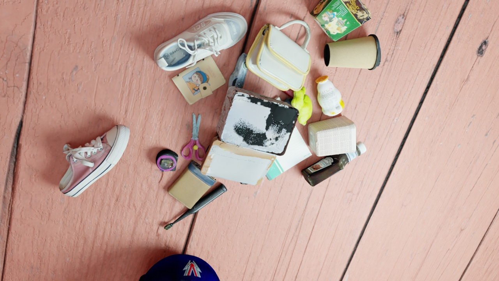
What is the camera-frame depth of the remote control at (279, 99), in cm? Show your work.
Edge pixels: (275, 96), (291, 138)
Physical span parallel to the image plane: about 12.1 cm
Apparent span = sqrt((291 - 275)^2 + (138 - 96)^2) = 45 px
Focal length: about 360 px
Depth = focal length * physical span / apparent span = 360 * 12.1 / 45 = 96.8 cm
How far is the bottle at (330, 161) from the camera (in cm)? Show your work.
Edge pixels: (304, 179), (364, 144)
Physical span parallel to the image plane: about 20.2 cm
Apparent span = sqrt((364 - 304)^2 + (179 - 144)^2) = 69 px
Depth = focal length * physical span / apparent span = 360 * 20.2 / 69 = 105.4 cm
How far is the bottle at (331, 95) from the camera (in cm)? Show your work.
Edge pixels: (320, 76), (336, 115)
Physical span parallel to the image plane: about 11.4 cm
Apparent span = sqrt((336 - 320)^2 + (115 - 76)^2) = 42 px
Depth = focal length * physical span / apparent span = 360 * 11.4 / 42 = 97.7 cm
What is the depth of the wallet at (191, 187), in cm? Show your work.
Edge pixels: (199, 165), (172, 196)
Physical span parallel to the image plane: about 11.6 cm
Apparent span = sqrt((199 - 172)^2 + (196 - 165)^2) = 41 px
Depth = focal length * physical span / apparent span = 360 * 11.6 / 41 = 101.9 cm
